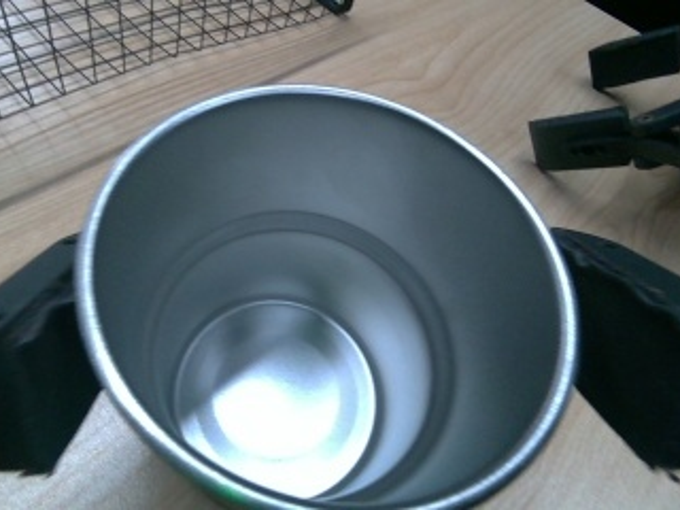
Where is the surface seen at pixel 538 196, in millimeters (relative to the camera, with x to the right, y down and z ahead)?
(92, -27, 222)

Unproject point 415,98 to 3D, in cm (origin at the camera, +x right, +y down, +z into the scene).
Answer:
(3.8, -8.0, 23.9)

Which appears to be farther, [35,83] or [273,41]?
[273,41]

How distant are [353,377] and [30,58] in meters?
0.20

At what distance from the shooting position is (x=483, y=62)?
272mm

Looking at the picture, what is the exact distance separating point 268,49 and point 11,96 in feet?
0.39

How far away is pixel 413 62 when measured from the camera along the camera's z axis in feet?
0.84

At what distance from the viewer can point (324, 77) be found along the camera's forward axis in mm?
231

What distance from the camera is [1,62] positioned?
0.19 meters

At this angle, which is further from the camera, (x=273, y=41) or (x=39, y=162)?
(x=273, y=41)

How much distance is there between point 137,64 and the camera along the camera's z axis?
20.6 centimetres

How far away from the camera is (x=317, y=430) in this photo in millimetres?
109

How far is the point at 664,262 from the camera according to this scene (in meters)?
0.21

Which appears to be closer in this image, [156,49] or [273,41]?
[156,49]

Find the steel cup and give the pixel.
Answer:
(321, 309)

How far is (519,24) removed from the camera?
308 mm

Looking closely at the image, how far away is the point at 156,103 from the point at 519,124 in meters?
0.18

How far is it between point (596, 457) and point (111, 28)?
0.878ft
